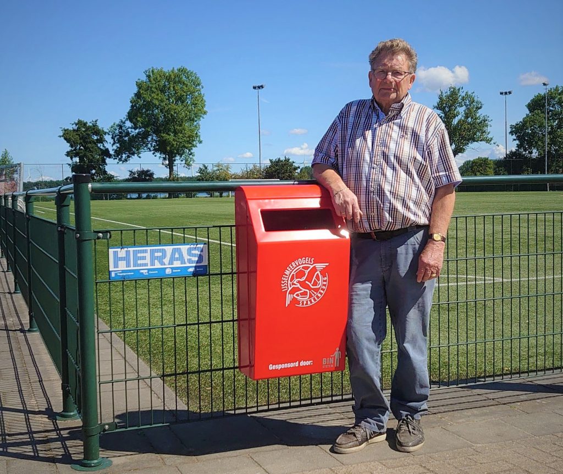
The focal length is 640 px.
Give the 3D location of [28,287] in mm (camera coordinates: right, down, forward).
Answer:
(-2691, 536, 6766)

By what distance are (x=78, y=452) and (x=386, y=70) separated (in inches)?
106

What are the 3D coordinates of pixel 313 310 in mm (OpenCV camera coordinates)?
(166, 381, 3275)

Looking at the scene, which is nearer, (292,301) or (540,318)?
(292,301)

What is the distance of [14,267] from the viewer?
997cm

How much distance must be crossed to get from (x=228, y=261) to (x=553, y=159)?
70.4m

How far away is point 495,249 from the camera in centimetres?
1294

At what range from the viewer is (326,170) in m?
3.49

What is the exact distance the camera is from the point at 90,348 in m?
3.28

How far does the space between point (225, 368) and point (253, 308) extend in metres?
0.73

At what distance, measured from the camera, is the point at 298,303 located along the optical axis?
323 cm

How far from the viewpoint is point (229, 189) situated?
356 cm

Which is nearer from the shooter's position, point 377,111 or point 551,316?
point 377,111

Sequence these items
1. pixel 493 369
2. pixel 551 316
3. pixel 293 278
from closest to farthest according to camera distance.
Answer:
pixel 293 278 < pixel 493 369 < pixel 551 316

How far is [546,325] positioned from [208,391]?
400 cm

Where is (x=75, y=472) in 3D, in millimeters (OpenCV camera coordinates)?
(-1064, 1214, 3281)

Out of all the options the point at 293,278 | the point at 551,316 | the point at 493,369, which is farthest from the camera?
the point at 551,316

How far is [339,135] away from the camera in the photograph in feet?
11.7

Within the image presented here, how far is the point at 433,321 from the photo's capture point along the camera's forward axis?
716 centimetres

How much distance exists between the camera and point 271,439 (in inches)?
146

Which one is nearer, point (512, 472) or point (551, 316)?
point (512, 472)

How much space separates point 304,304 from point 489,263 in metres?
8.71

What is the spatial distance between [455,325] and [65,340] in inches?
175
